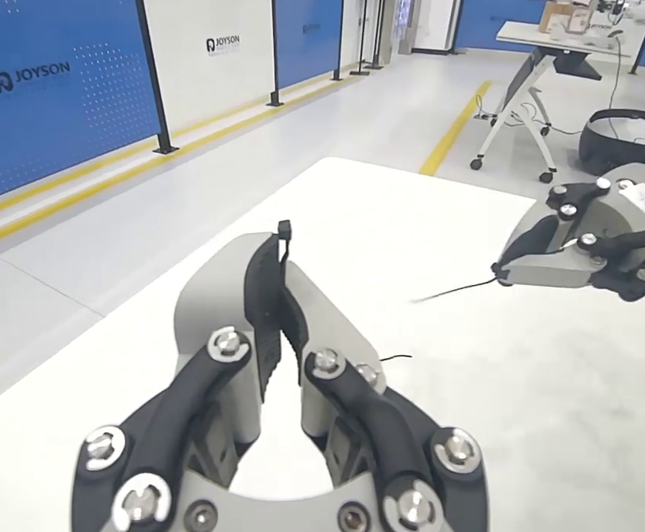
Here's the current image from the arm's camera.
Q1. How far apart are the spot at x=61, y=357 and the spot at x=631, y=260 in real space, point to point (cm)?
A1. 48.3cm

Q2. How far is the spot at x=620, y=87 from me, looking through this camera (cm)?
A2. 399.6cm

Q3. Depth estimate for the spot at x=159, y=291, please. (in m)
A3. 0.449m

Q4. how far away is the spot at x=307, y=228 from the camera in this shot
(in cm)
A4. 58.6cm

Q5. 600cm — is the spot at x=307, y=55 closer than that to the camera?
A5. Yes

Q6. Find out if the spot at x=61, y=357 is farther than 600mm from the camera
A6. No

